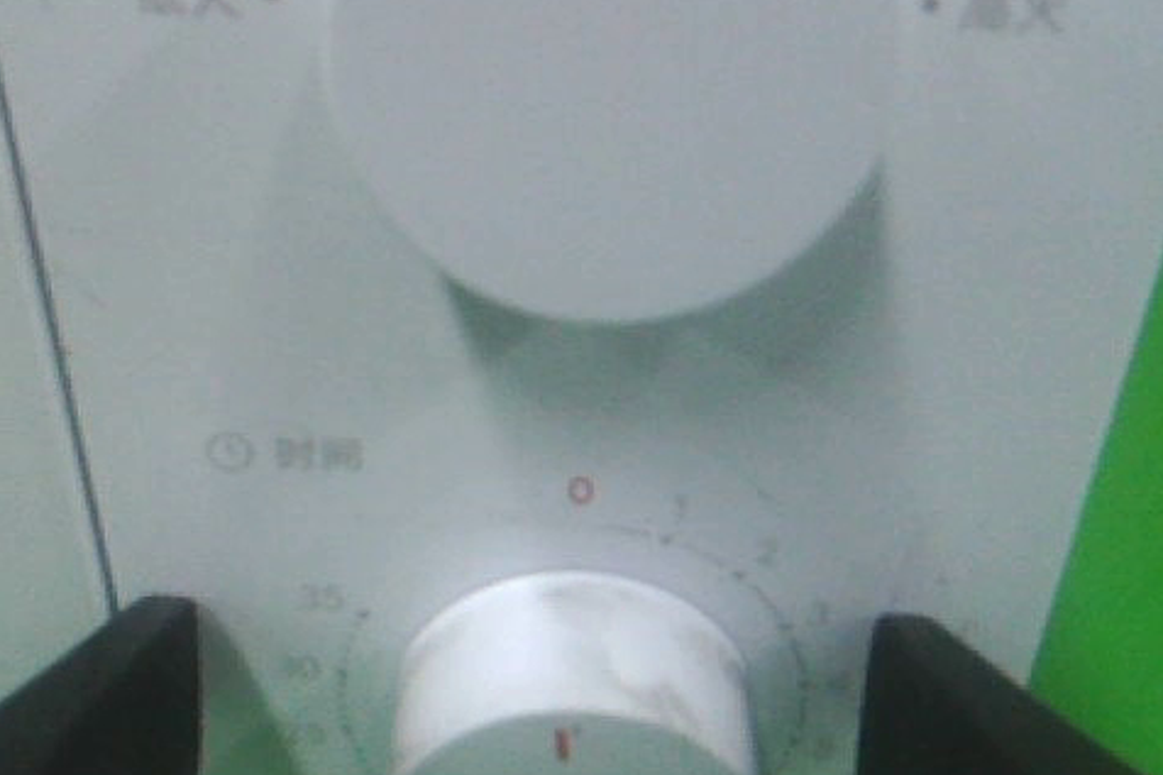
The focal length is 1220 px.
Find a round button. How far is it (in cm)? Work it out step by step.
Position in the image: (609, 47)
Edges: (326, 75), (893, 75)
Span in pixels = 893 - 326 = 567 px
Physical span ≈ 3.5 cm
Depth = focal length × physical span / span in pixels = 1220 × 3.5 / 567 = 7.5 cm
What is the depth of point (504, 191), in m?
0.080
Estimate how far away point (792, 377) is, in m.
0.106
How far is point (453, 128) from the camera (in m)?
0.077
